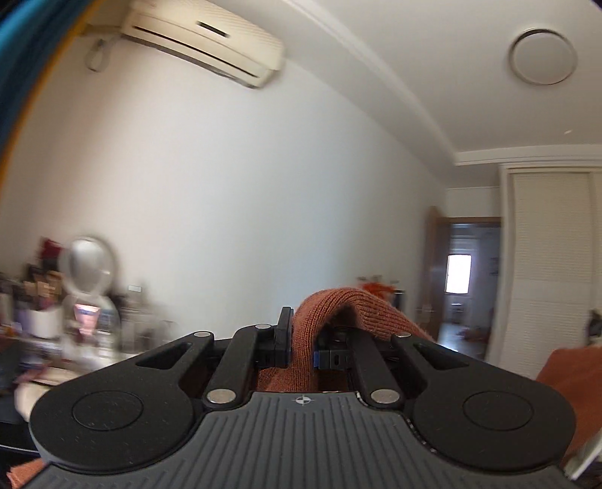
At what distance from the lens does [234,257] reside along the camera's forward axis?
120.1 cm

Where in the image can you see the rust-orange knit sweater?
[338,316]

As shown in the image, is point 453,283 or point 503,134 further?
point 453,283

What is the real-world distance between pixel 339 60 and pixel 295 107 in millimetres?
459

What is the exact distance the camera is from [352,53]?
137.5 centimetres

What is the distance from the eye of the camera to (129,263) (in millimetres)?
885

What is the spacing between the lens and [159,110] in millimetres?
930

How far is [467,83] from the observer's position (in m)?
1.435

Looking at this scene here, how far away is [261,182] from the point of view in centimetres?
130.0

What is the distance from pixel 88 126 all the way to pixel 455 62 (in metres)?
1.975

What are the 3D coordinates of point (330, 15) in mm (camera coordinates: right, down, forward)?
(163, -1291, 1160)

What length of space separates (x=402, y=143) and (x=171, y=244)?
217.6 centimetres

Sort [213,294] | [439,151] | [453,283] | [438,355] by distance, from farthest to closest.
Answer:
1. [453,283]
2. [439,151]
3. [213,294]
4. [438,355]

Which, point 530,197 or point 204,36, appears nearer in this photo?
point 204,36

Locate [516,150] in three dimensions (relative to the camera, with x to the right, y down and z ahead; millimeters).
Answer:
(2106, -941, 2020)

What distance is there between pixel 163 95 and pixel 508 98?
218.1 cm

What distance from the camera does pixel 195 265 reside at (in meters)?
1.075

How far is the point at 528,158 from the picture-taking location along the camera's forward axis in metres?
1.922
